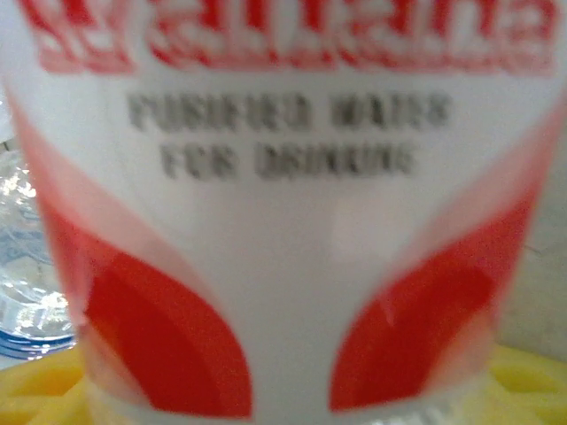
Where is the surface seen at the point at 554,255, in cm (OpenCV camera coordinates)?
(5.3, 0.8, 6.7)

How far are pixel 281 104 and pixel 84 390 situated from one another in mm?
61

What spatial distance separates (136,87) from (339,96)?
0.025 m

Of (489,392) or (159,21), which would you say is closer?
(159,21)

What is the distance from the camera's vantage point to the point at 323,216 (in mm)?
45

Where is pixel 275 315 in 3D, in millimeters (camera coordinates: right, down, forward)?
(-1, 14, 49)

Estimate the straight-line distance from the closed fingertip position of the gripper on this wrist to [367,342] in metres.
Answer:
0.044

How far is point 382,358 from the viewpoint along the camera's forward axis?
0.182ft

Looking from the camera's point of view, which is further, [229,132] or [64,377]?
[64,377]

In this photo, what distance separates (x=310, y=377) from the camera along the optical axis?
0.053 metres

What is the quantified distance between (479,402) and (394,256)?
0.036 m

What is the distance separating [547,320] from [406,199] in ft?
0.163

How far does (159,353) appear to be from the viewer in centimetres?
5.3

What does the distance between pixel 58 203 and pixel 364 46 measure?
46 millimetres

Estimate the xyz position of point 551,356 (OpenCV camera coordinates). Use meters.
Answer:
(0.057, 0.030, 0.073)

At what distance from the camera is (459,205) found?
5.2 centimetres

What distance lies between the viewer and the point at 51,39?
0.042m

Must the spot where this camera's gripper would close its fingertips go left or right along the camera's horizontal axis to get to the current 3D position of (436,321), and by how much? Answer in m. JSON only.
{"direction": "right", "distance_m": 0.025}

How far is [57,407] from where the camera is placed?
0.057 metres

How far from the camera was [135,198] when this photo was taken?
0.045 meters

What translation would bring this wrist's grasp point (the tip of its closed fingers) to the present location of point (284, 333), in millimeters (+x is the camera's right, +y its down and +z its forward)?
(-1, -18, -43)

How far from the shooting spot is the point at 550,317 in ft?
0.231
